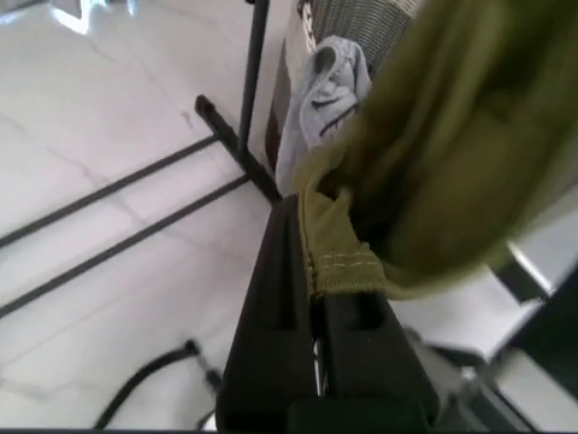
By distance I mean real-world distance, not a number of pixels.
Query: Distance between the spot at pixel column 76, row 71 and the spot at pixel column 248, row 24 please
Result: It's about 531 mm.
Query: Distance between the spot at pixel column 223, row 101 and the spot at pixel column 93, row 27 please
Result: It's about 453 mm.
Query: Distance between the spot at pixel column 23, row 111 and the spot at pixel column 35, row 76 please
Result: It's about 116 mm.
